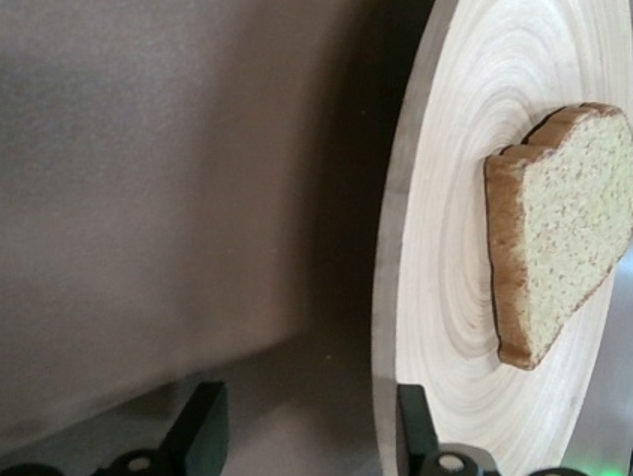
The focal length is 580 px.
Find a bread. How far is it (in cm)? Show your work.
Position in the image: (560, 188)
Edge pixels: (556, 111), (567, 320)
Apparent size = √((567 - 556)² + (320 - 111)²) = 209 px
Real size ≈ 11.4 cm
Depth = focal length × real size / apparent size = 580 × 11.4 / 209 = 31.6 cm
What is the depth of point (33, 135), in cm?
11.7
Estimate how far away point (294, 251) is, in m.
0.190
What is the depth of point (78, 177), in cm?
12.6
